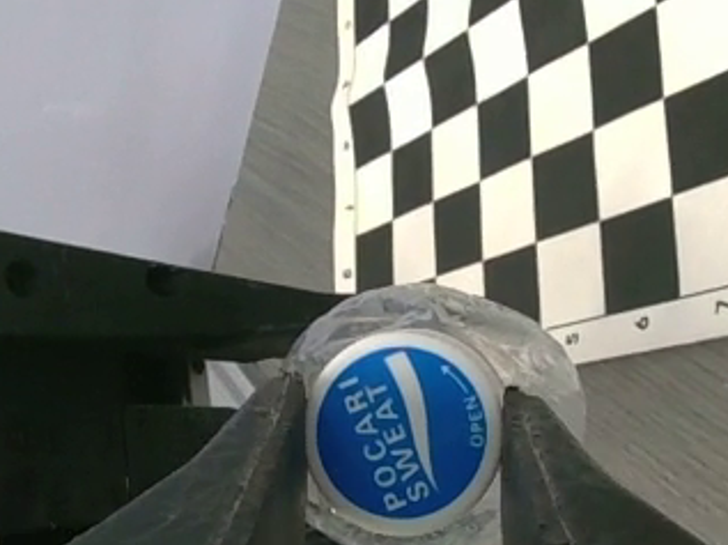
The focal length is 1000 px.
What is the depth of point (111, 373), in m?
0.235
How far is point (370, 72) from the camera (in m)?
0.540
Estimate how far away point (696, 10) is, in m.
0.350
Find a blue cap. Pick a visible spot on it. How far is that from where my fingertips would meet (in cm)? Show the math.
Where the fingertips would meet: pixel (405, 410), depth ≈ 14.9 cm
Blue cap: pixel (403, 433), depth ≈ 13.6 cm
Forward = object depth − fingertip depth = 13.6 − 14.9 = -1.3 cm
Right of the fingertips ≈ 0.0 cm
Down from the fingertips ≈ 0.2 cm
Total distance = √(forward² + right² + down²) = √((-1.3)² + 0.0² + 0.2²) = 1.3 cm
